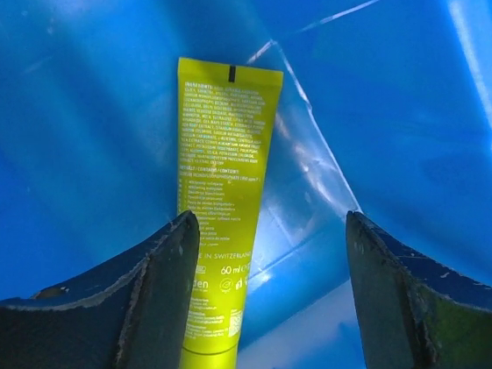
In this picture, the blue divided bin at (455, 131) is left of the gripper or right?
right
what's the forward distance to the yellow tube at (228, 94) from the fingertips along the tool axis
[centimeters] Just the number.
4.8
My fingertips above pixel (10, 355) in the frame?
yes
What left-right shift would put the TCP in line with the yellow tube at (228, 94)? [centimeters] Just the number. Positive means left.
1.9
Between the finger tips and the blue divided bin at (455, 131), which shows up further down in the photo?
the finger tips
